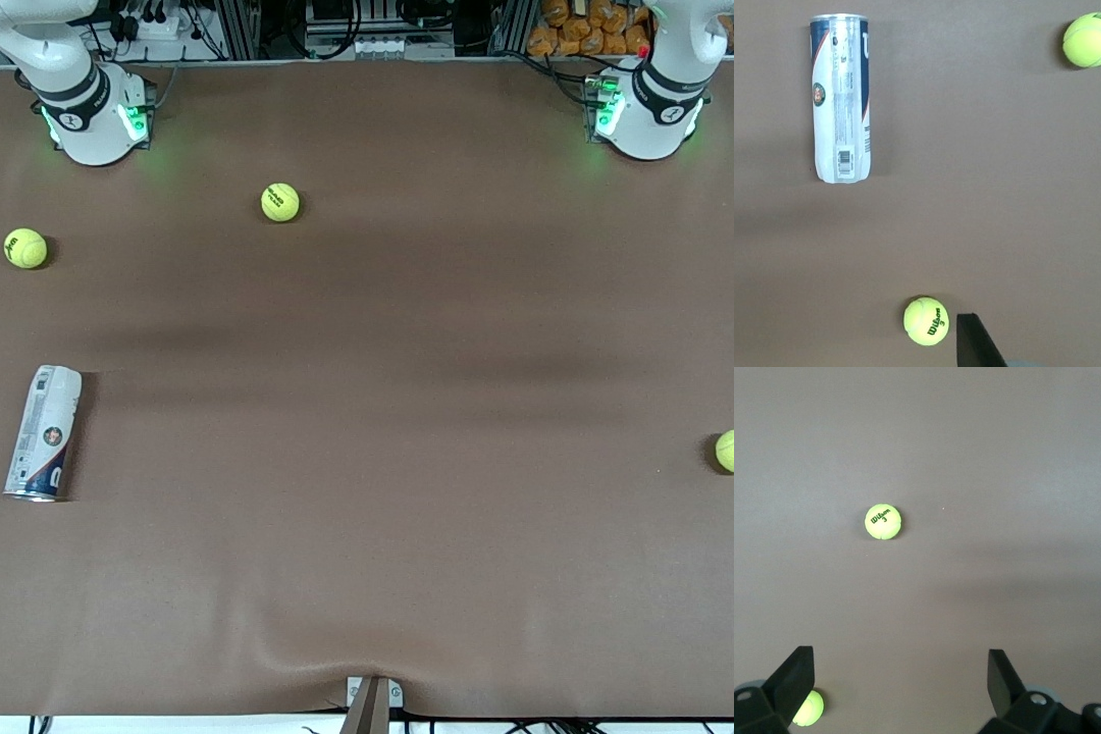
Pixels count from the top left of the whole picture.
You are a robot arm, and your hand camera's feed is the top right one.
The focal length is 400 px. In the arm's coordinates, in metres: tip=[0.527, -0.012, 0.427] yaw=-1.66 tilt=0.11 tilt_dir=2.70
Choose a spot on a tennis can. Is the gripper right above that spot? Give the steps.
Tennis can: pixel (840, 98)
Where the gripper would land: (864, 159)
Error right in the picture ≈ -0.028 m
Error up in the picture ≈ 0.079 m
Picture right, in the arm's axes = (cos(yaw), sin(yaw)) = (cos(-1.66), sin(-1.66)) = (-0.089, -0.996)
Picture up, in the arm's axes = (-sin(yaw), cos(yaw)) = (0.996, -0.089)
Move = error right × picture right + error up × picture up = -0.028 × (-0.089, -0.996) + 0.079 × (0.996, -0.089) = (0.081, 0.021) m
New position = tip + move = (0.527, -0.012) + (0.081, 0.021) = (0.608, 0.009) m
Length of the move = √(0.081² + 0.021²) = 0.084 m
Lined up (within 0.02 m)? 0.084 ≥ 0.02, so no
